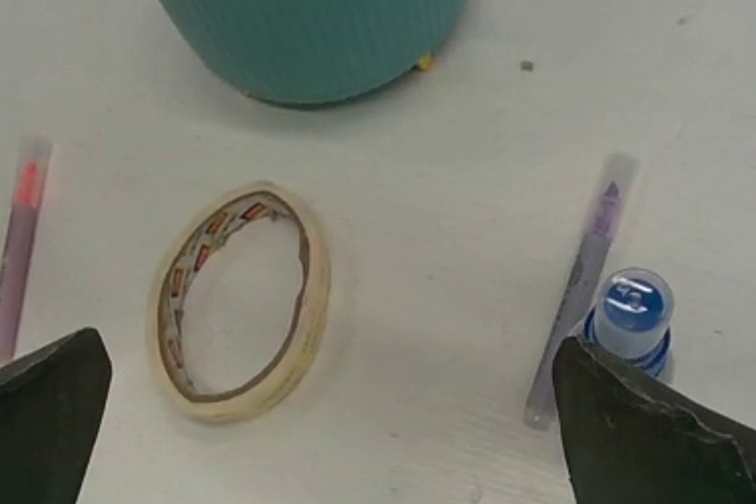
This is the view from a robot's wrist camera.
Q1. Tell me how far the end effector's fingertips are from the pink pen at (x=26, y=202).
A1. It's 295 mm.

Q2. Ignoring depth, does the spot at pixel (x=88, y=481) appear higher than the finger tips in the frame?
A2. No.

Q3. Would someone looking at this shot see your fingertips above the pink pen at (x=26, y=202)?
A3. No.

